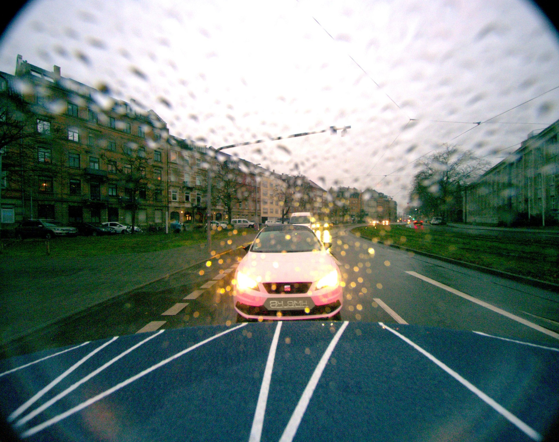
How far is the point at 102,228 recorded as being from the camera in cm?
1852

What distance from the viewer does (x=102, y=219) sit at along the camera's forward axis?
28.6m

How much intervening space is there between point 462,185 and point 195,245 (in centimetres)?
4663

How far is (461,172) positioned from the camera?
4252 centimetres

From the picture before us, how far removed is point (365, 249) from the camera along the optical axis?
10.6 meters

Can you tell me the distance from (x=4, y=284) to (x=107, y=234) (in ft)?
53.7

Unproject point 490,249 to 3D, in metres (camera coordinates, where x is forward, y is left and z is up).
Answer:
(9.45, -10.09, -1.25)

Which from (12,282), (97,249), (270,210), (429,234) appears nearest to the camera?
(12,282)

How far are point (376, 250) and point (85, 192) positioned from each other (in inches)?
1435

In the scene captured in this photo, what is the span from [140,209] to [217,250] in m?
29.6

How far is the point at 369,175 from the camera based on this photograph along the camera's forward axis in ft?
62.6

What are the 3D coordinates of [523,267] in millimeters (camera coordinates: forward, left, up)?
(5916, -7324, -1348)

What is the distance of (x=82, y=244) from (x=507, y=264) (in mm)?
22096

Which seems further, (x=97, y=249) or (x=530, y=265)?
(x=97, y=249)

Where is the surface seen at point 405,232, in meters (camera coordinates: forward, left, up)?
(20.33, -12.94, -1.02)

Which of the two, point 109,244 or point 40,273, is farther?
point 109,244

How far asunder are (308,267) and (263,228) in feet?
101

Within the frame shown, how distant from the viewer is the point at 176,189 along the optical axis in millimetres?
37464

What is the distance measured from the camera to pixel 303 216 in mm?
17930

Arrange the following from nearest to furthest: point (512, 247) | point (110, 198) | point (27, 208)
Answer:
1. point (512, 247)
2. point (27, 208)
3. point (110, 198)

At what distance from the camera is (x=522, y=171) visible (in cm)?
3140

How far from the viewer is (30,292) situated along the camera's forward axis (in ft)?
15.2

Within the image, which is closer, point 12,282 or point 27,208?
point 12,282
